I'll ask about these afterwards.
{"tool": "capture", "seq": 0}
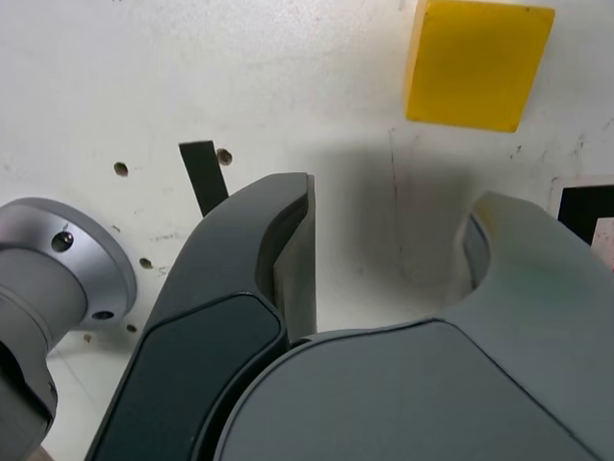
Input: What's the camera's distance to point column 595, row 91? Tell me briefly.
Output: The depth is 16.6cm.
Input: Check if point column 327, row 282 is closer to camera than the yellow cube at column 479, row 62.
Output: No.
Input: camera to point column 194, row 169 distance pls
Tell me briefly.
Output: Around 21.6cm.
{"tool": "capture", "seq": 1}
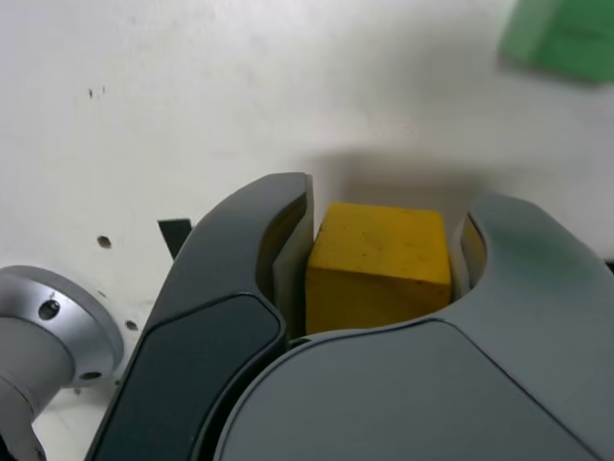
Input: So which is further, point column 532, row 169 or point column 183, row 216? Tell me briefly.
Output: I think point column 183, row 216.
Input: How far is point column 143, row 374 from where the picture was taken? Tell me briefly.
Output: Close to 6.4cm.
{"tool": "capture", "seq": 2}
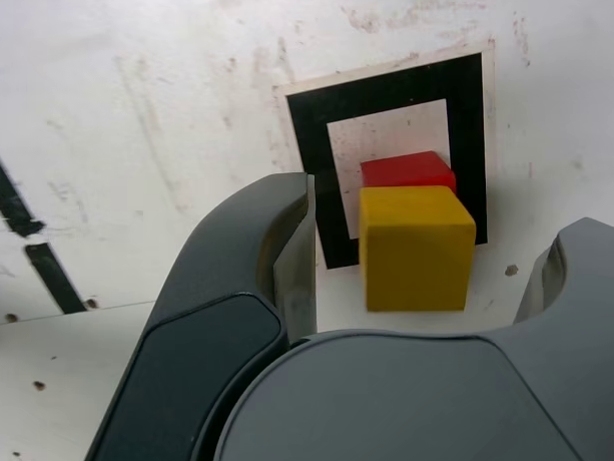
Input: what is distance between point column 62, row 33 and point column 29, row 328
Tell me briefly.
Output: My estimate is 21.0cm.
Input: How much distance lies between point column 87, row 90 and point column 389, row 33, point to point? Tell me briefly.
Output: Approximately 16.0cm.
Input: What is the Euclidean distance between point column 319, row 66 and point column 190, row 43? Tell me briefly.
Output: The distance is about 6.5cm.
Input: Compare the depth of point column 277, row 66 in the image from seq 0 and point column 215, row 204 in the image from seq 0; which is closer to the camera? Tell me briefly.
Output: Should be point column 277, row 66 in the image from seq 0.
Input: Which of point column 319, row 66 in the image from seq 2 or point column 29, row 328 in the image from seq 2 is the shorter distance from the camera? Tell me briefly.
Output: Point column 319, row 66 in the image from seq 2 sits closer.
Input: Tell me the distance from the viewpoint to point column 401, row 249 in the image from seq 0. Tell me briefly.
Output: Roughly 22.3cm from the viewpoint.
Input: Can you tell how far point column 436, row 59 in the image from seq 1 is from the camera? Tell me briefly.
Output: Its depth is about 15.4cm.
